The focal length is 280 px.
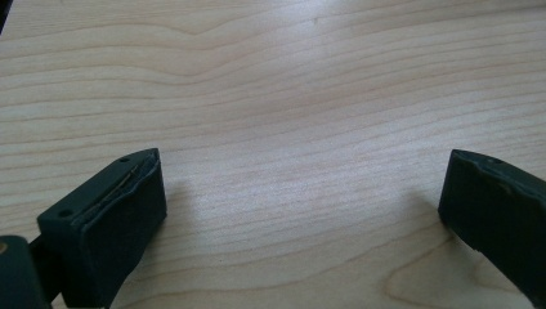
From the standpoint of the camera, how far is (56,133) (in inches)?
4.30

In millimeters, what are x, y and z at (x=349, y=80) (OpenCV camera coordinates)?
(33, -32, 119)

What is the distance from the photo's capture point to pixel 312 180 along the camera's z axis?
10.1 centimetres

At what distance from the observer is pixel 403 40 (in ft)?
0.419

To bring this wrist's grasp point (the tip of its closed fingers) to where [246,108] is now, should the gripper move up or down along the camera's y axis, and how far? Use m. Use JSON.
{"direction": "up", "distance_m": 0.021}

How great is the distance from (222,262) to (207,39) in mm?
97

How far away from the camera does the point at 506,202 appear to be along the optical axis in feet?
0.200

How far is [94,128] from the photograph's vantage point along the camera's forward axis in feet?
0.361

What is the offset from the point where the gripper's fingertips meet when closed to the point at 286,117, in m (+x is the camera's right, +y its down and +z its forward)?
(-0.005, -0.017, 0.000)

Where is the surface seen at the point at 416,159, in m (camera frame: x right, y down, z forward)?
(0.054, 0.002, 0.104)

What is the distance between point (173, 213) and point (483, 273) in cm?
10.3

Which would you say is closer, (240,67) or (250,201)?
(250,201)

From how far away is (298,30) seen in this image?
130mm

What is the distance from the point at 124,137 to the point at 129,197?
0.052 metres

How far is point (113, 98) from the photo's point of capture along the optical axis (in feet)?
0.379

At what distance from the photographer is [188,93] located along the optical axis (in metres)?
0.116

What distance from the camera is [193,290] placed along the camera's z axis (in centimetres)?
8.6

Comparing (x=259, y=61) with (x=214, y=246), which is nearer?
(x=214, y=246)

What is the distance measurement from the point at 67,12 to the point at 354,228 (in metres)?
0.165

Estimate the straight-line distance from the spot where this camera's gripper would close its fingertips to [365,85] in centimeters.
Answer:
4.3

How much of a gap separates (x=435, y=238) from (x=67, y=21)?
0.603 feet

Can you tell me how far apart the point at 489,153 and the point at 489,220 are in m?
0.052

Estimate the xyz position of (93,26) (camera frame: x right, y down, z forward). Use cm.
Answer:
(-8.6, -6.1, 13.2)

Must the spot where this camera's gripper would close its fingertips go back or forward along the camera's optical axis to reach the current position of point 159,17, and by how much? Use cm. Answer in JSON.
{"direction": "forward", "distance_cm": 2.3}

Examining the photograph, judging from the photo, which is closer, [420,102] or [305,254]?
[305,254]
